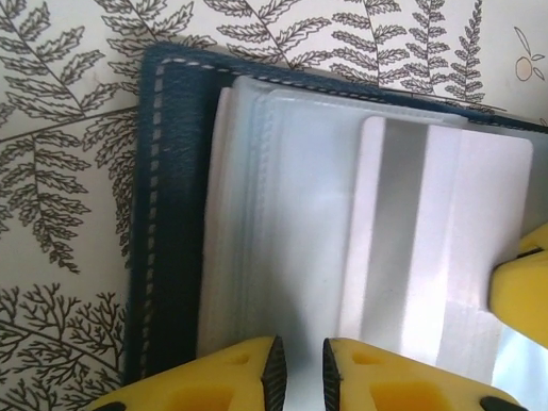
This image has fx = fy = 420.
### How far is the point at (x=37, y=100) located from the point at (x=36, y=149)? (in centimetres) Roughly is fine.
1 centimetre.

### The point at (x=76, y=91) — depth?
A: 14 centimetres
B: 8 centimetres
B

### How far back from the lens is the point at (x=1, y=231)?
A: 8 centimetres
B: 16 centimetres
A

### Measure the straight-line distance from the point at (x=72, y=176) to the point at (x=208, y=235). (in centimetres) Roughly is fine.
3 centimetres.

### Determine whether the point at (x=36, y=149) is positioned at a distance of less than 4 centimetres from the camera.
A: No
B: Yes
A

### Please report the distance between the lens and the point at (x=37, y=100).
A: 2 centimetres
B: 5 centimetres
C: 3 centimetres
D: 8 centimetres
D

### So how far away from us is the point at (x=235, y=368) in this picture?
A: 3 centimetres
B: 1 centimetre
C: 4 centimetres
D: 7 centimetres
D

